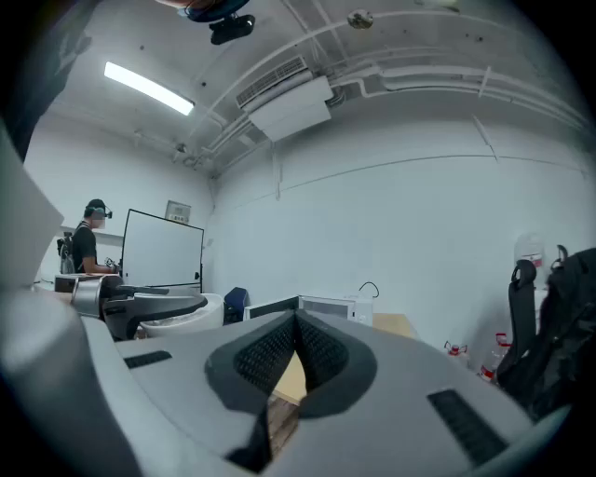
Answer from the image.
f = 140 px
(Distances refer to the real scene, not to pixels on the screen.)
<question>How far is pixel 287,208 to pixel 331,207? Answer in a sentence.</question>
<answer>Going straight from pixel 287,208 to pixel 331,207 covers 54 centimetres.</answer>
<question>Depth of pixel 287,208 from the viewer? Answer in a sentence.</question>
<answer>Pixel 287,208 has a depth from the camera of 162 centimetres.</answer>
<question>Camera-to-pixel 372,175 range? Answer in a sentence.</question>
<answer>The distance between the lens and pixel 372,175 is 118 centimetres.</answer>
